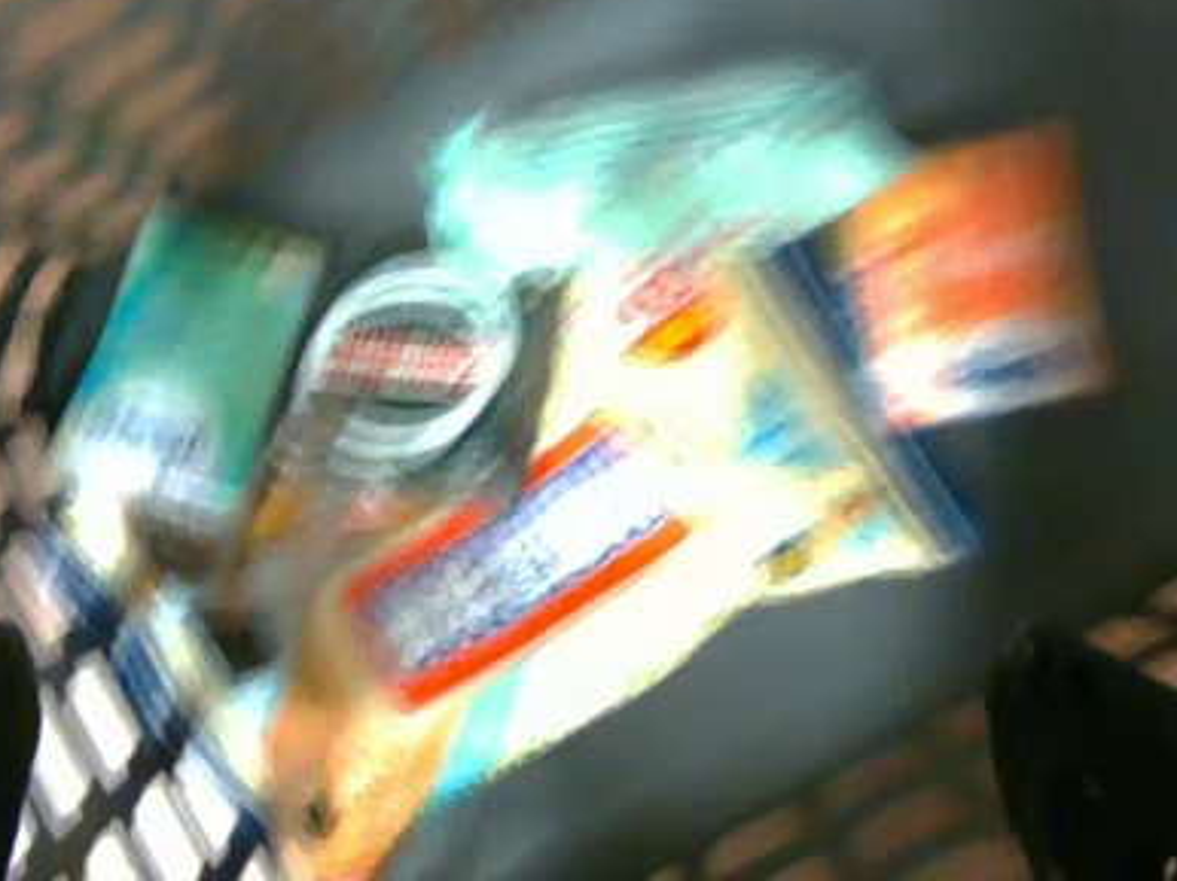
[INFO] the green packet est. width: 4.9 centimeters
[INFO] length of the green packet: 8.8 centimeters
